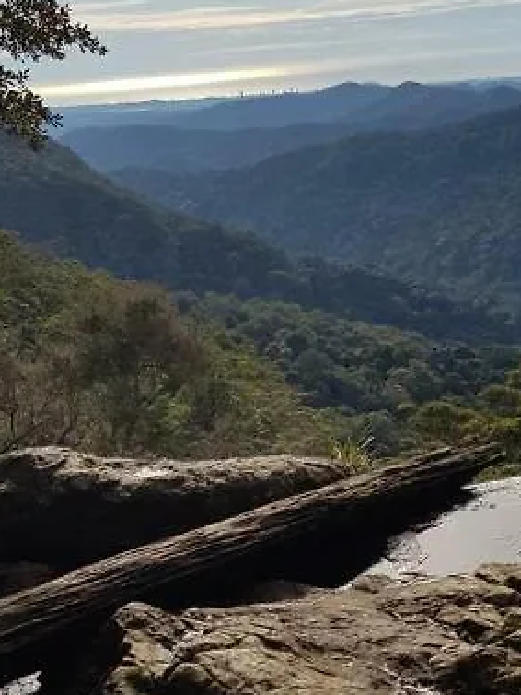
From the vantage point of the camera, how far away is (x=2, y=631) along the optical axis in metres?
9.94

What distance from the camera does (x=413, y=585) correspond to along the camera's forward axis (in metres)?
11.1

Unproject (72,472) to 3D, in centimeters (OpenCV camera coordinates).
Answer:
(-250, 170, 1427)

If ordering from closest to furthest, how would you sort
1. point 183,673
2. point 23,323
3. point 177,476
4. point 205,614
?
point 183,673
point 205,614
point 177,476
point 23,323

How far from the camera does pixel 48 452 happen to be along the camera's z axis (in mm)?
14936

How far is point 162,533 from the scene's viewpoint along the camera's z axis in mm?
13722

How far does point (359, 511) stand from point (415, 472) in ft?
4.18

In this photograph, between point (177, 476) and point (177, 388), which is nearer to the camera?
point (177, 476)

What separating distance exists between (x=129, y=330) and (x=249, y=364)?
87.2 feet

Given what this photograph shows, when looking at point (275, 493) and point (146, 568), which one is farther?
point (275, 493)

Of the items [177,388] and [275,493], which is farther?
[177,388]

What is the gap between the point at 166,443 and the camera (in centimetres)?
4697

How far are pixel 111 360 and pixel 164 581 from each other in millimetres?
34846

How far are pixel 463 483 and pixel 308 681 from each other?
8018 millimetres

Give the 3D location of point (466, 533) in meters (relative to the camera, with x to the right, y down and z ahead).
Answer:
(2.83, 2.56, 14.12)

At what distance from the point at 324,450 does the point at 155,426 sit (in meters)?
10.8

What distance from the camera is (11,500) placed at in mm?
13995

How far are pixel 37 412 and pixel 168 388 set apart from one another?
9.47m

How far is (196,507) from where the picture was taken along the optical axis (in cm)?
1391

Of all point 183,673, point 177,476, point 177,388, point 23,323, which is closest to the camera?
point 183,673

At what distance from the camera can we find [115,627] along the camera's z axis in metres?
9.75

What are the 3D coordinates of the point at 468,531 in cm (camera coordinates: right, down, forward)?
(287, 255, 1419)

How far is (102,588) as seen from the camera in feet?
36.0
